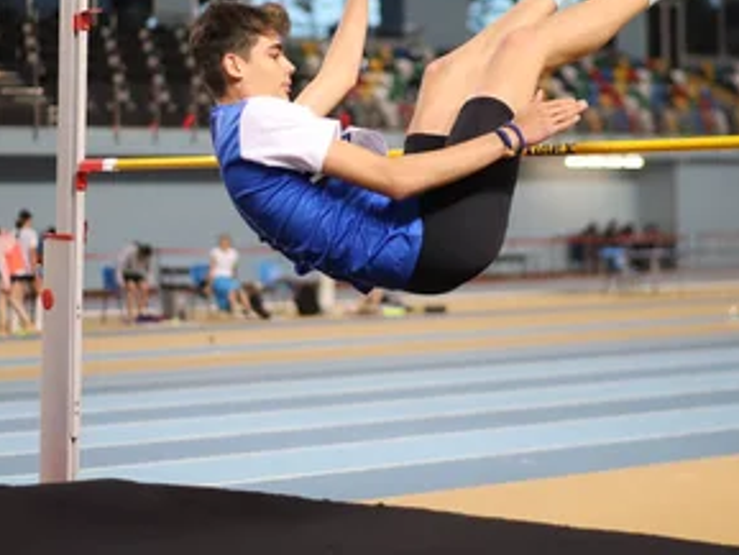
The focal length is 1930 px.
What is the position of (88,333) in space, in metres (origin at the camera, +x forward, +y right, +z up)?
(19.94, -2.86, -0.57)

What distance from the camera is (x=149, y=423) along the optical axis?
37.7 ft

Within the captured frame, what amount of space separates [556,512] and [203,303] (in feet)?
59.6

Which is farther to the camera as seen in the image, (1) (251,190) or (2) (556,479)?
(2) (556,479)

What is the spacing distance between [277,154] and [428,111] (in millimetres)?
444

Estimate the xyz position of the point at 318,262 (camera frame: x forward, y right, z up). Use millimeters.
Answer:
(5501, -145, 44)

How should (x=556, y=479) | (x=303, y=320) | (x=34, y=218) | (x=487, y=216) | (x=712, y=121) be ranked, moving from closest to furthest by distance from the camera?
(x=487, y=216)
(x=556, y=479)
(x=303, y=320)
(x=34, y=218)
(x=712, y=121)

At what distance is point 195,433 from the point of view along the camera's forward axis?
35.8ft

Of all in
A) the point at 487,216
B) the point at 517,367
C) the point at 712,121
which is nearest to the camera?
the point at 487,216

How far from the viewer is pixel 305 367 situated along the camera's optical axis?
50.8ft

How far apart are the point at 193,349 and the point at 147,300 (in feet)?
15.2

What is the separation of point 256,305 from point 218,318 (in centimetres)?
46

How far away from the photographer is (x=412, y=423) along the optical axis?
36.5 feet

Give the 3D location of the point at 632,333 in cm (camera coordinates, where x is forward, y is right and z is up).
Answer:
(1864, 255, -55)

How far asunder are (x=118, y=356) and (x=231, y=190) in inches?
457

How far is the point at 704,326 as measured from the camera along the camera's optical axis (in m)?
19.5

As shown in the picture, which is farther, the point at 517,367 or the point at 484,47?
the point at 517,367

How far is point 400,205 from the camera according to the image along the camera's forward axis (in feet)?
17.6

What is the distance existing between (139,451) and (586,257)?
2210cm

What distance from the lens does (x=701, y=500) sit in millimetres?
7774

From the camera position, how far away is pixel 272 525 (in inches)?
234

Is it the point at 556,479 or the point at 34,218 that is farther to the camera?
the point at 34,218

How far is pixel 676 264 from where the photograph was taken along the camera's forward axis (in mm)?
31127
